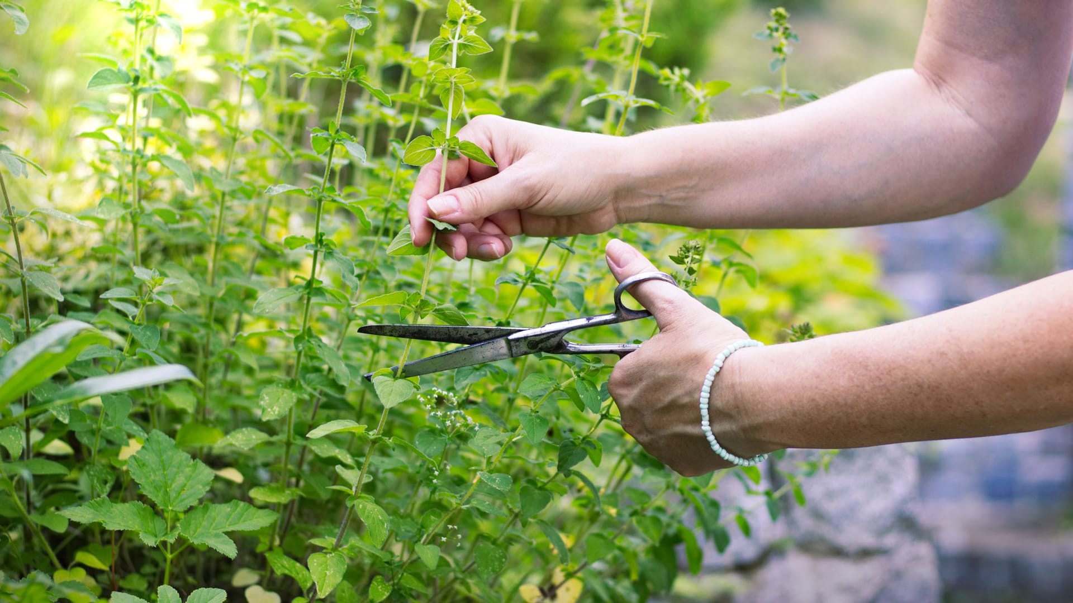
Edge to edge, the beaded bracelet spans 6cm.
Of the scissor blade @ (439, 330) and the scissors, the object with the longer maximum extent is the scissors.
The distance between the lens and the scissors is 61cm.
